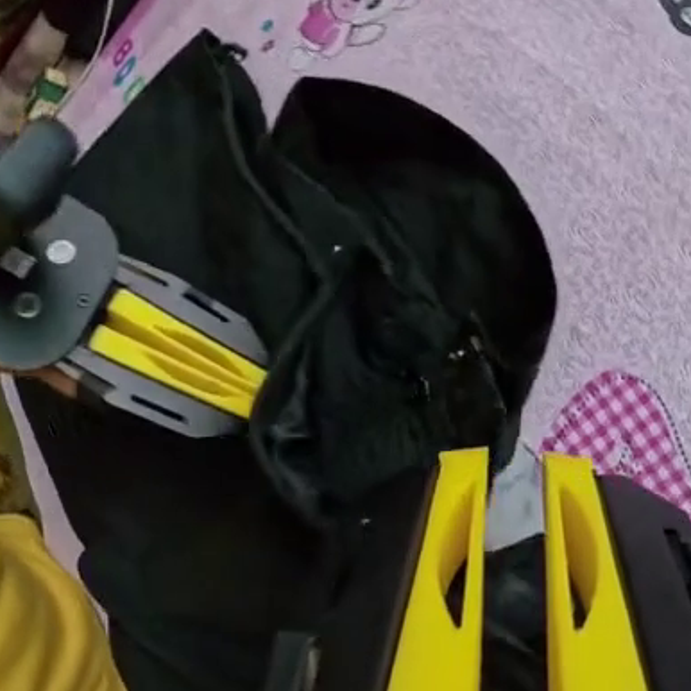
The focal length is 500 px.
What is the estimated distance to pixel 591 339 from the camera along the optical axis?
29.7 cm

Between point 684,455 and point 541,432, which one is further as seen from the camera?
point 541,432

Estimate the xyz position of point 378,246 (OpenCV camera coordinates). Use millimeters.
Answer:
(21, -71, 362)

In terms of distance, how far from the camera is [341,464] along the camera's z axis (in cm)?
33.5

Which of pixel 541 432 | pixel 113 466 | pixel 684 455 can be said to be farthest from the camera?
pixel 113 466

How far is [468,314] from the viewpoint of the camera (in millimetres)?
339

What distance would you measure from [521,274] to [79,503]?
0.507 metres

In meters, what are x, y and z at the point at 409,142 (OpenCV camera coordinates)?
(0.040, -0.152, 0.366)

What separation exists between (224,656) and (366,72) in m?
0.533

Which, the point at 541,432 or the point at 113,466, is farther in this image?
the point at 113,466

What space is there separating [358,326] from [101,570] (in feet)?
1.237

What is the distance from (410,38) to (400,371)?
0.997 feet

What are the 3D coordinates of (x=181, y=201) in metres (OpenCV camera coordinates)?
(-0.155, -0.134, 0.466)

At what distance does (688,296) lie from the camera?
266 millimetres

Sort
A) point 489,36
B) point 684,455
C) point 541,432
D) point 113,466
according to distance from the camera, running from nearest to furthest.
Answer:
1. point 684,455
2. point 541,432
3. point 489,36
4. point 113,466

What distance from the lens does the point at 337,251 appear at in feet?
1.204

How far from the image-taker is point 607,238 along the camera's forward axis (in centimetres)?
30.3

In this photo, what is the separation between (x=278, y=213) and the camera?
1.211 ft

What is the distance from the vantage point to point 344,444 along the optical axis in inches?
13.37

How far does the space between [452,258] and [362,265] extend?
63 millimetres

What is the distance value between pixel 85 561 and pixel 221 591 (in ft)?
0.649

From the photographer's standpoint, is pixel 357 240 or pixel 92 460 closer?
pixel 357 240

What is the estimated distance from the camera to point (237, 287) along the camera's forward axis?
402 millimetres
